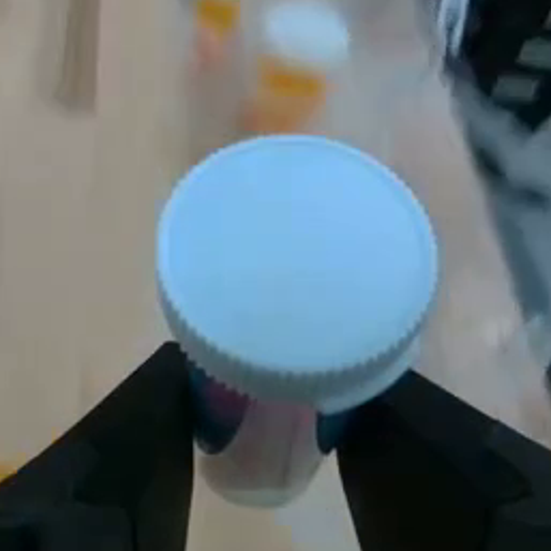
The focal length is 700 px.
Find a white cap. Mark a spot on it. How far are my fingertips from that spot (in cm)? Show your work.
Where the fingertips would meet: at (260, 371), depth ≈ 11.0 cm
White cap: at (296, 264), depth ≈ 6.1 cm
Ahead = object depth − fingertip depth = 6.1 − 11.0 = -4.9 cm
Right of the fingertips ≈ -0.1 cm
Down from the fingertips ≈ -1.8 cm
Straight-line distance = √(ahead² + right² + down²) = √((-4.9)² + (-0.1)² + (-1.8)²) = 5.2 cm
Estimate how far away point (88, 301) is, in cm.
31.8
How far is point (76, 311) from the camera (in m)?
0.314
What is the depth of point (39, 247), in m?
0.327
